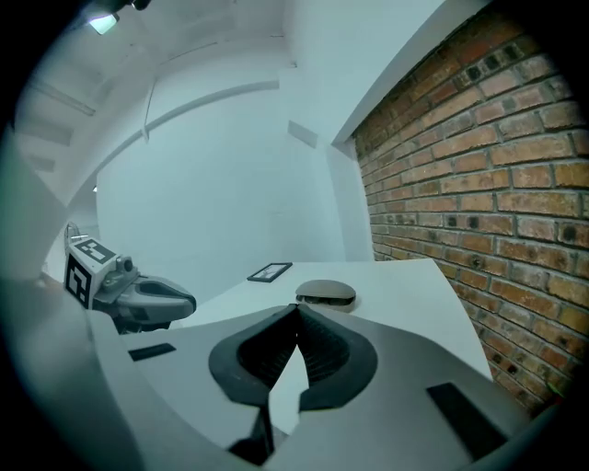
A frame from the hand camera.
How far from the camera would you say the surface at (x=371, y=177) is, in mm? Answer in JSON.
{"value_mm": 699}

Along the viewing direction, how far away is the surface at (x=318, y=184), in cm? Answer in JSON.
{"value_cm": 91.4}

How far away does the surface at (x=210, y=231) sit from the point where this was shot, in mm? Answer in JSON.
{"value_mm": 892}

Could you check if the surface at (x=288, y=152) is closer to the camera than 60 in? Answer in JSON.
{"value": true}

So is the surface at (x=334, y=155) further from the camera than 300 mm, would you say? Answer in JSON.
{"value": true}

